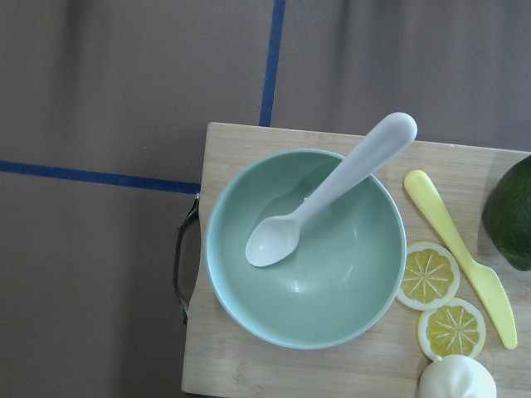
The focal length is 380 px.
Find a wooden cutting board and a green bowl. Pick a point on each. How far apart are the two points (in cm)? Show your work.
Wooden cutting board: pixel (229, 362), depth ~ 33.6 cm
Green bowl: pixel (321, 296), depth ~ 29.8 cm
Difference across the image ~ 10.1 cm
Depth difference = 33.6 - 29.8 = 3.8 cm
Straight-line distance = sqrt(difference across the image**2 + depth difference**2) = sqrt(10.1**2 + 3.8**2) = 10.8 cm
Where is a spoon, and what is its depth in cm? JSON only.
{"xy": [274, 240], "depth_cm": 29.9}
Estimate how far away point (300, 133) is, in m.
0.331
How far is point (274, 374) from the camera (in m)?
0.335
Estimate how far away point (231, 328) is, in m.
0.335
